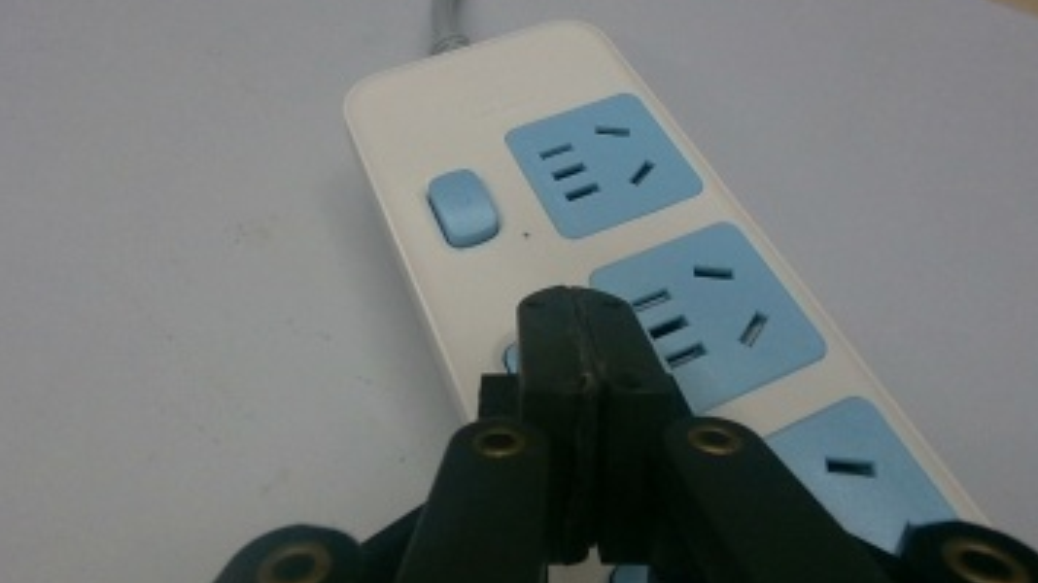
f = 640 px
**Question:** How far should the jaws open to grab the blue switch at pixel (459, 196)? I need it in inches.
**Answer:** 0.5in

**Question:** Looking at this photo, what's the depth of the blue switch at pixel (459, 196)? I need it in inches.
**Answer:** 5.2in

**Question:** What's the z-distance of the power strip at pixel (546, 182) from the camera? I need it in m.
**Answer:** 0.136m

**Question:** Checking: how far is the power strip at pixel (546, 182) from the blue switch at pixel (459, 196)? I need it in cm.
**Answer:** 1.9cm

